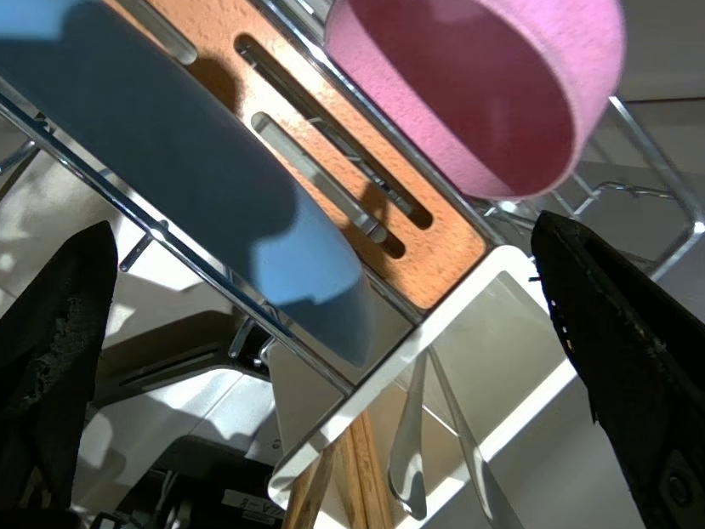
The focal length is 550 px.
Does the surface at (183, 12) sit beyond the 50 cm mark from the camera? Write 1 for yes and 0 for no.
0
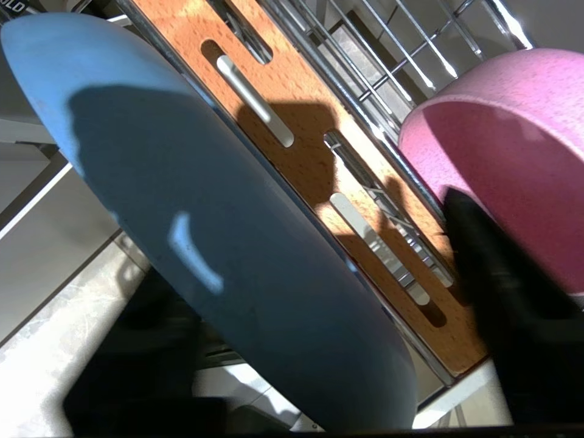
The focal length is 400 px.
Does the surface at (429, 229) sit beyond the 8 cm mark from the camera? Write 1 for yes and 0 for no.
1
